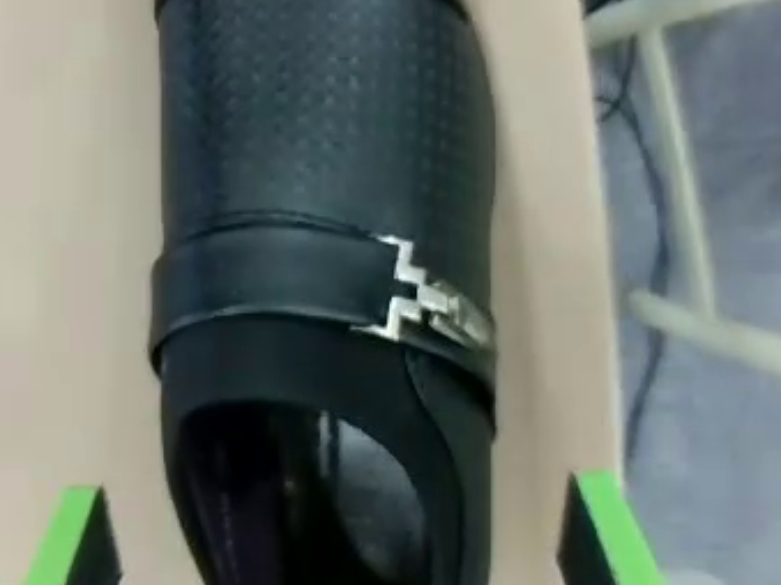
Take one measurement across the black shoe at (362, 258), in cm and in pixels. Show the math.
Physical size ≈ 8.1 cm
Opposite edges: (164, 255), (486, 261)
Size in the image = √((486 - 164)² + (261 - 255)²) = 322 px
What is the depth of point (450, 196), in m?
0.205
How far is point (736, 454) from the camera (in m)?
1.120
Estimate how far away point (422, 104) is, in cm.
20.6
